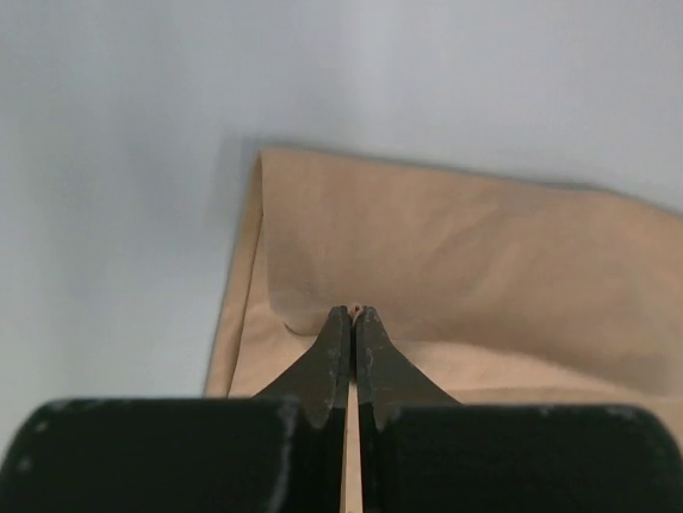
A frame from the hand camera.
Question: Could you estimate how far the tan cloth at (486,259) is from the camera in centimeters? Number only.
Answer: 21.3

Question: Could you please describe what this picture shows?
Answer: A dark two-fingered gripper is positioned over a folded tan cloth lying on a plain, pale grey surface.

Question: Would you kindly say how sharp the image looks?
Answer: Somewhat soft and slightly blurry.

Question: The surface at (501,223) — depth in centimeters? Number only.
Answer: 21.3

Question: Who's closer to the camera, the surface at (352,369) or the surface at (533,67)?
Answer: surface at (352,369)

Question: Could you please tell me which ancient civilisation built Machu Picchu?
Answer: The Inca civilisation.

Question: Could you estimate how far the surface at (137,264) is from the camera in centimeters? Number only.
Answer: 19.8

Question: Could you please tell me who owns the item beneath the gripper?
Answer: I'm sorry, but the photo can't tell me who owns it.

